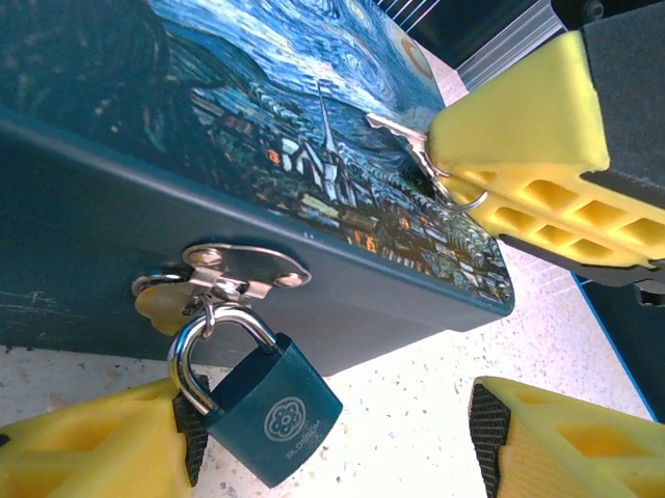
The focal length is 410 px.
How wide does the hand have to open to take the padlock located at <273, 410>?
2.3cm
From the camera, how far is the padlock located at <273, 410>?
8.2cm
